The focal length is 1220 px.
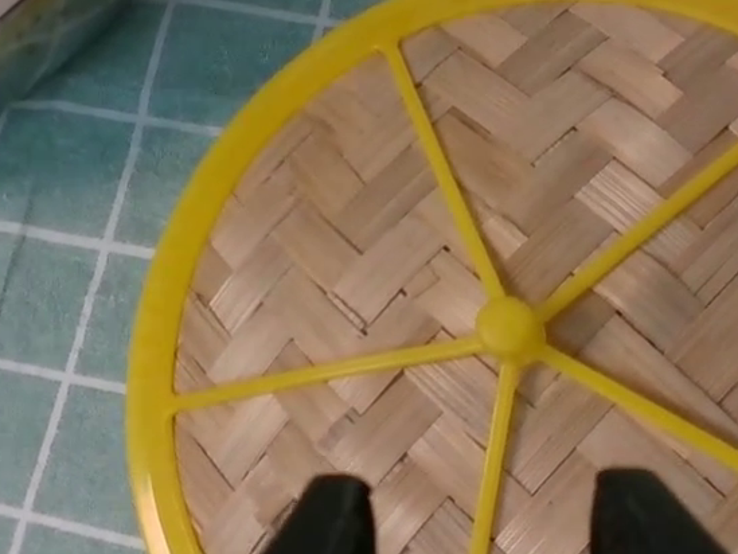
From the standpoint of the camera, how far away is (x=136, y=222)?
0.337 meters

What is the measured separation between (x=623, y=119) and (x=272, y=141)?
0.090 m

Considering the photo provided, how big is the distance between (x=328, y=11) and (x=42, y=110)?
0.088m

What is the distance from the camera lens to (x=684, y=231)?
10.93 inches

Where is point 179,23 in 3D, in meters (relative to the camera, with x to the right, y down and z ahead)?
(-0.054, -0.073, 0.349)

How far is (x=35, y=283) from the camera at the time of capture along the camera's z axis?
34.1 centimetres

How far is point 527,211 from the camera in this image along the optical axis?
28.9 centimetres

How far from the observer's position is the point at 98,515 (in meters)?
0.320

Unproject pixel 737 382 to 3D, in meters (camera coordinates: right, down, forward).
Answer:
(0.081, 0.023, 0.266)

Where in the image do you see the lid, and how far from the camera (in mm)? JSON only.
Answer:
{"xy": [511, 327], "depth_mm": 269}

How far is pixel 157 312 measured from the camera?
31.3 centimetres

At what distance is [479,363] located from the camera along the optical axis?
11.04 inches

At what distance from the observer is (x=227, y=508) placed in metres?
0.292

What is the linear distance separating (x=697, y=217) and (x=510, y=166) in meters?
0.046

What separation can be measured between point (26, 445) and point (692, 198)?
18.5 cm
